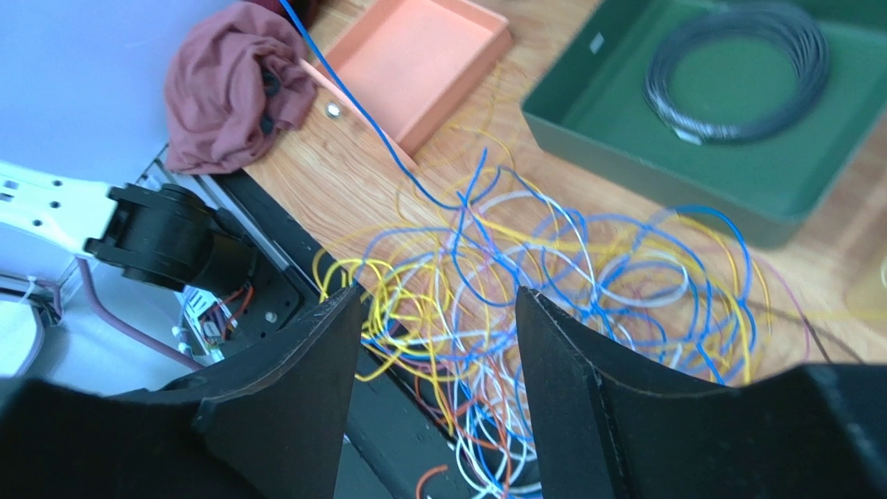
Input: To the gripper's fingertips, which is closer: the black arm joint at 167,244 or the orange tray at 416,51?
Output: the black arm joint
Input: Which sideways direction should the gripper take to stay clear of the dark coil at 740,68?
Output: left
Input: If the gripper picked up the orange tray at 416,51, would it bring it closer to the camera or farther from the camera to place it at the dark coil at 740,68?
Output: closer
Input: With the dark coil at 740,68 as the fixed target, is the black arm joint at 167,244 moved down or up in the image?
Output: up
